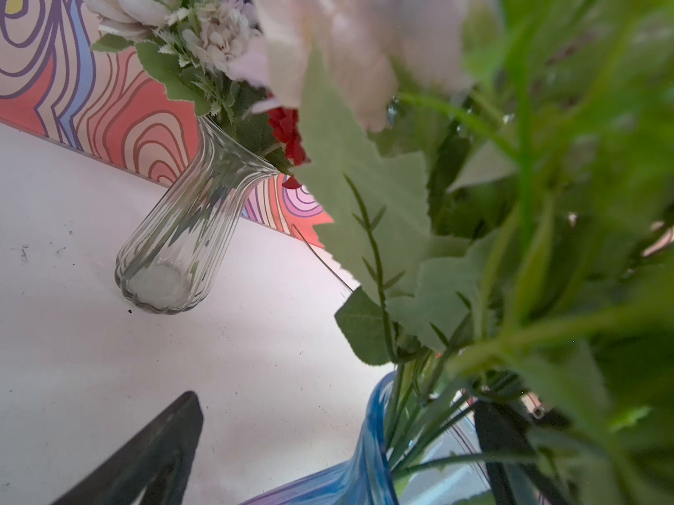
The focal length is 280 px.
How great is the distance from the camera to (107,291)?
30.4cm

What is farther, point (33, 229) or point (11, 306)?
point (33, 229)

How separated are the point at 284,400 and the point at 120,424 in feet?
0.562

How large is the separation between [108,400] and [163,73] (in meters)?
0.247

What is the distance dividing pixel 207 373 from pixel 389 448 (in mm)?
275

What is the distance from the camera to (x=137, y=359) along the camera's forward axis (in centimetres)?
27.8

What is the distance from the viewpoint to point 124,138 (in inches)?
18.14

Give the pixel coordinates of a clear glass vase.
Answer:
(180, 245)

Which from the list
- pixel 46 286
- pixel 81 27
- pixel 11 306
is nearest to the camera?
pixel 11 306

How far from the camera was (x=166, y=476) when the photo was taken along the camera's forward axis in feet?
0.270

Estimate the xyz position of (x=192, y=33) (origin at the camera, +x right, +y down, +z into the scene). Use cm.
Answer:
(-8.5, -12.1, 16.4)

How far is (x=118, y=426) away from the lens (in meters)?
0.235

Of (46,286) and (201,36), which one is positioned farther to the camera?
(46,286)

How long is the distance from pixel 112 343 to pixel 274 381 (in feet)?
0.588

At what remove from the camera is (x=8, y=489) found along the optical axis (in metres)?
0.180

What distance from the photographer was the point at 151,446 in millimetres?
72

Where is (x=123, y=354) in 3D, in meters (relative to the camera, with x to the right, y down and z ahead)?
(-0.206, 0.092, 0.273)

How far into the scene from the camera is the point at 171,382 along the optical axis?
0.933 ft
